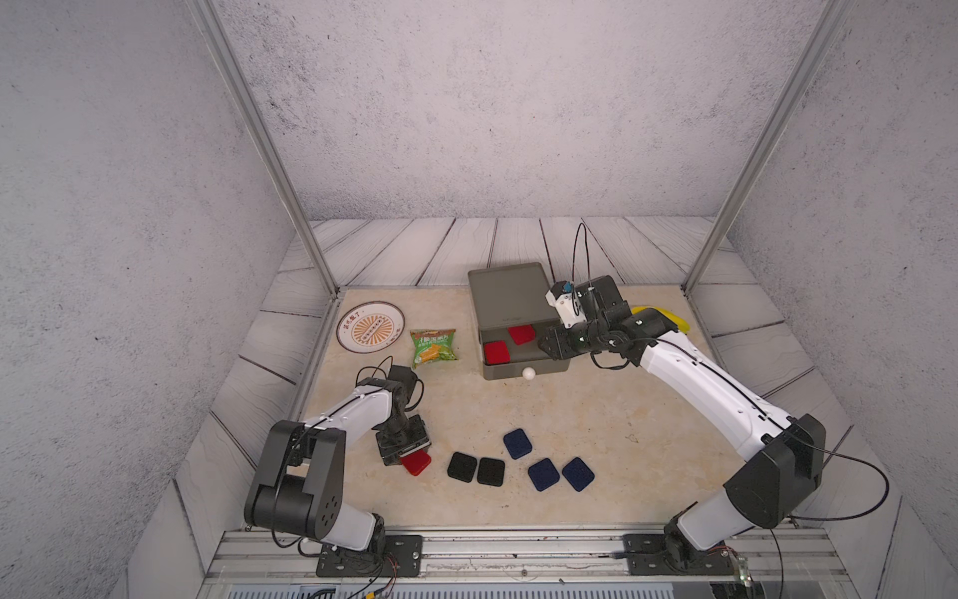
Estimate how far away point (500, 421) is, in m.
0.940
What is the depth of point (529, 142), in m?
0.922
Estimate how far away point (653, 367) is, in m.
0.545
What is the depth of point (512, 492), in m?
0.829
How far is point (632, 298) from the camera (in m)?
1.212
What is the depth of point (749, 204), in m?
0.989
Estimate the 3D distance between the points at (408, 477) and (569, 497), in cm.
35.9
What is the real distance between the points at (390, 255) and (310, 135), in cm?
39.1
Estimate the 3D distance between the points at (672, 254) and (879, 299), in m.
0.564
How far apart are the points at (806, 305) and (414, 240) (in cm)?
99.0
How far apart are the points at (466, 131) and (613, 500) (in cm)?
90.7
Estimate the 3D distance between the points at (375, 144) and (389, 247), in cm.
31.9
